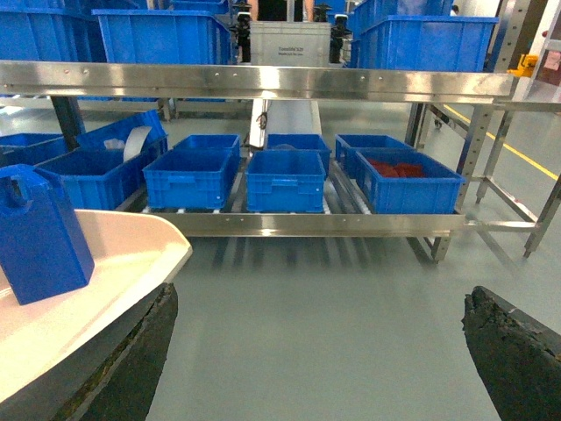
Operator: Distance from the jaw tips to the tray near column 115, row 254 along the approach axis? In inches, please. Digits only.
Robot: 6.8
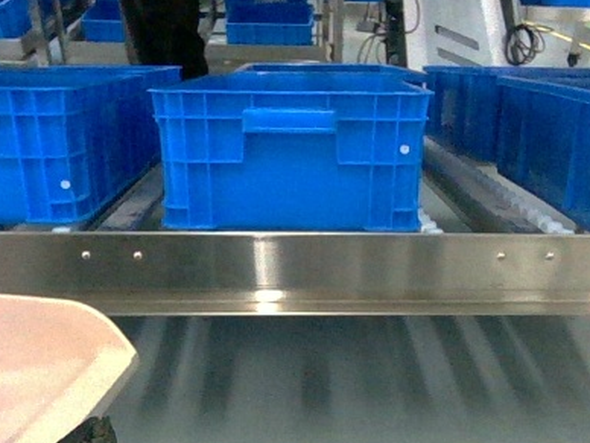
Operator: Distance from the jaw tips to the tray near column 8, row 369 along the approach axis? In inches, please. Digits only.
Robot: 6.1
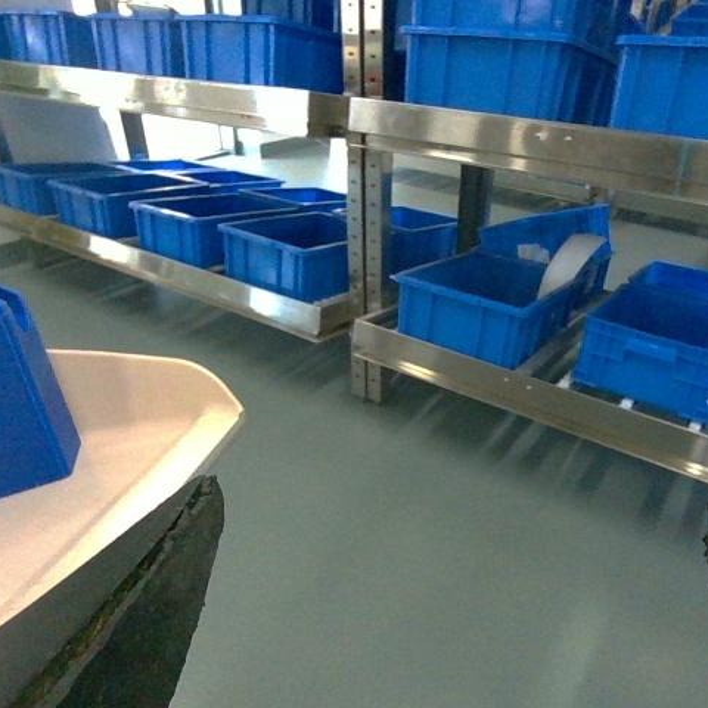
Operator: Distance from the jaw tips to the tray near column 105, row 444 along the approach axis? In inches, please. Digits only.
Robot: 5.9
